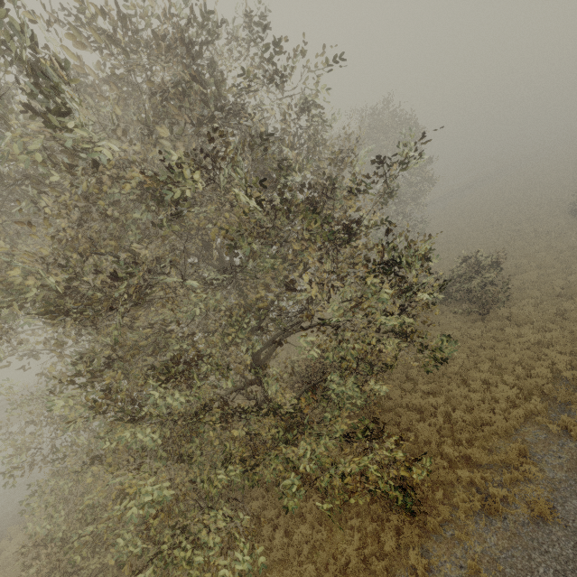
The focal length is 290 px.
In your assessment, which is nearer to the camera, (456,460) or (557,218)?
(456,460)

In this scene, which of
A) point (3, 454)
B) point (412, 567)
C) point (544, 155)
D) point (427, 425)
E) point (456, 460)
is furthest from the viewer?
point (544, 155)

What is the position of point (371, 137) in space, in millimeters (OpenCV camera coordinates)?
(6083, -11069, 21234)

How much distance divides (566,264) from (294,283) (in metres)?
21.9

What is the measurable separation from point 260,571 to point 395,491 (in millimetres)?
3664

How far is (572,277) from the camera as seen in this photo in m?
17.8

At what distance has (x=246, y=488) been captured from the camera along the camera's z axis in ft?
39.1

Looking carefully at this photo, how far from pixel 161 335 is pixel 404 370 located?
40.6 feet

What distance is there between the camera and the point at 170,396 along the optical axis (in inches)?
236

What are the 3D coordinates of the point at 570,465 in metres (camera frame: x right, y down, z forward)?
(9.07, 5.71, 9.30)

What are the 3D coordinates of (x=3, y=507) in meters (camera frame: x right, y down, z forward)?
(-15.37, 11.81, 15.54)

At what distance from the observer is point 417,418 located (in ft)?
40.7

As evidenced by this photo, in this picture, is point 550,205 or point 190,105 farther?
point 550,205

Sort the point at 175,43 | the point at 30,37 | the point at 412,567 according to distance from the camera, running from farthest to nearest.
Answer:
the point at 412,567, the point at 175,43, the point at 30,37

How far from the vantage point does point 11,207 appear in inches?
270

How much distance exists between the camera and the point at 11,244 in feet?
22.0

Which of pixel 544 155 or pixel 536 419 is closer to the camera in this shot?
pixel 536 419

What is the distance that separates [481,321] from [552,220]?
1787 cm

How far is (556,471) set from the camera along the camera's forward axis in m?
9.25

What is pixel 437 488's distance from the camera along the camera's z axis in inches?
393
